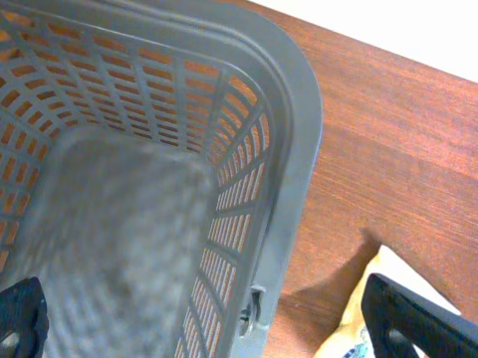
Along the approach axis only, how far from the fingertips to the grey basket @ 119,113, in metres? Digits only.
0.293
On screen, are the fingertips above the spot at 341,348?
yes
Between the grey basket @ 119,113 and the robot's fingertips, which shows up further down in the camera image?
the robot's fingertips
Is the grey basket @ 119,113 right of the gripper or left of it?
left
